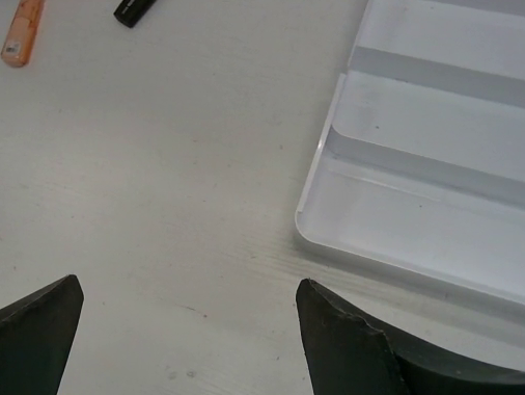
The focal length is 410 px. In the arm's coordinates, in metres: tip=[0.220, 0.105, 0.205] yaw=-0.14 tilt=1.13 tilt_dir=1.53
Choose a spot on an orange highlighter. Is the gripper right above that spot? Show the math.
Orange highlighter: at (17, 48)
Where the gripper would land: (241, 314)
Gap right in the image: about -0.222 m
Gap up in the image: about 0.262 m
Image right, in the arm's axes = (cos(yaw), sin(yaw)) = (cos(-0.14), sin(-0.14)) = (0.990, -0.140)
Image up, in the arm's axes = (-sin(yaw), cos(yaw)) = (0.140, 0.990)
Move = gap right * image right + gap up * image up = -0.222 * (0.990, -0.140) + 0.262 * (0.140, 0.990) = (-0.183, 0.290) m
Goal = tip + move = (0.220, 0.105) + (-0.183, 0.290) = (0.037, 0.395) m
Distance to move = sqrt((-0.183)^2 + 0.290^2) = 0.343 m
Lined up (within 0.02 m)? 0.343 >= 0.02, so no
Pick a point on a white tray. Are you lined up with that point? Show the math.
White tray: at (420, 192)
Where the gripper would land: (241, 314)
Gap right in the image: about 0.145 m
Gap up in the image: about 0.095 m
Image right, in the arm's axes = (cos(yaw), sin(yaw)) = (cos(-0.14), sin(-0.14)) = (0.990, -0.140)
Image up, in the arm's axes = (-sin(yaw), cos(yaw)) = (0.140, 0.990)
Move = gap right * image right + gap up * image up = 0.145 * (0.990, -0.140) + 0.095 * (0.140, 0.990) = (0.157, 0.074) m
Goal = tip + move = (0.220, 0.105) + (0.157, 0.074) = (0.377, 0.179) m
Distance to move = sqrt(0.157^2 + 0.074^2) = 0.174 m
Lined up (within 0.02 m)? 0.174 >= 0.02, so no
